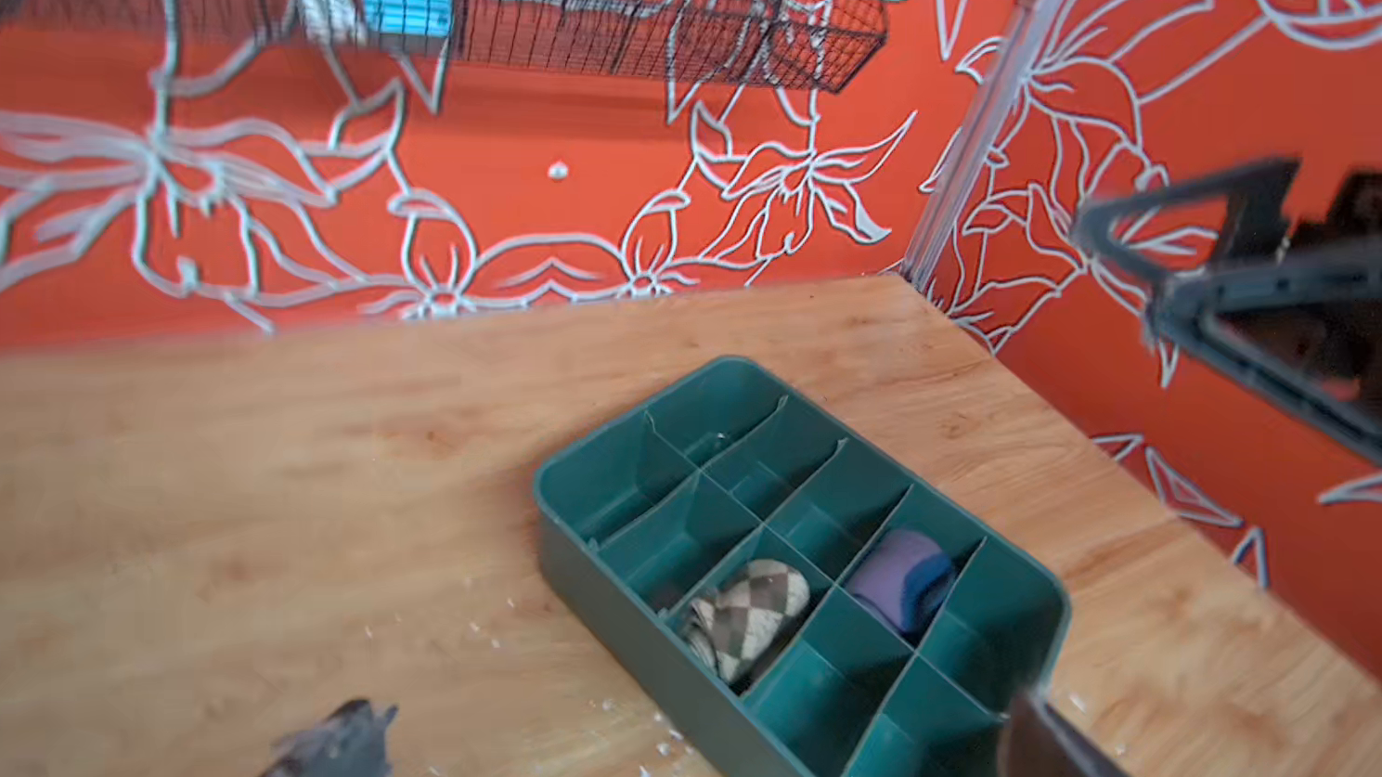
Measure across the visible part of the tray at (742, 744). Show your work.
Physical span ≈ 24.7 cm
Edge pixels: (688, 738), (948, 499)
Span in the image = √((948 − 688)² + (738 − 499)²) = 353 px
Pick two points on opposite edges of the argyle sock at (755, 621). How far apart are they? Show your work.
Physical span ≈ 4.2 cm
Edge pixels: (723, 589), (774, 640)
Span in the image = √((774 − 723)² + (640 − 589)²) = 72 px
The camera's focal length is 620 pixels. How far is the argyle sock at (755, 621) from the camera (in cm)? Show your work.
Distance from the camera = focal length × physical span / span in the image = 620 × 4.2 / 72 = 36.2 cm
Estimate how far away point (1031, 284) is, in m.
0.83
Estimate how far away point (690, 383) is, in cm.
51.5
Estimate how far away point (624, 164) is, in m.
0.67
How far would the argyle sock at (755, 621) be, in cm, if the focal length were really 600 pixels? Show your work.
Distance from the camera = focal length × physical span / span in the image = 600 × 4.2 / 72 = 35.0 cm
